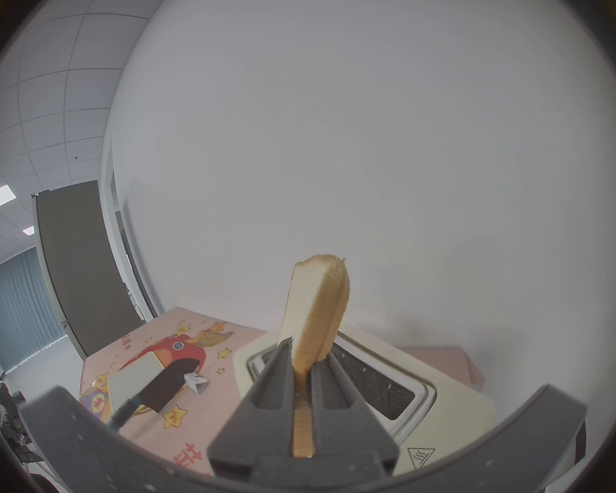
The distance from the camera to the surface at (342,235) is 275 mm.
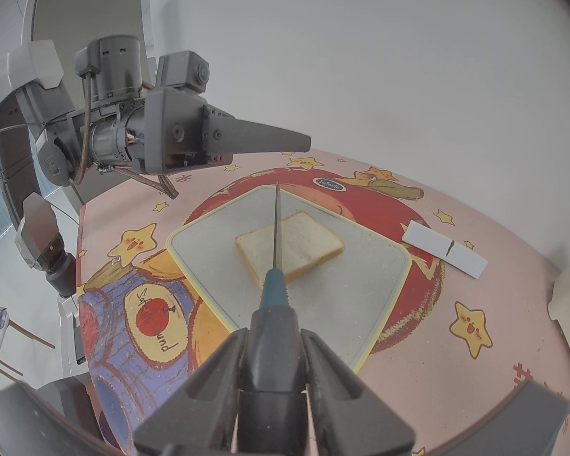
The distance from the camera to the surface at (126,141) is 101 mm.
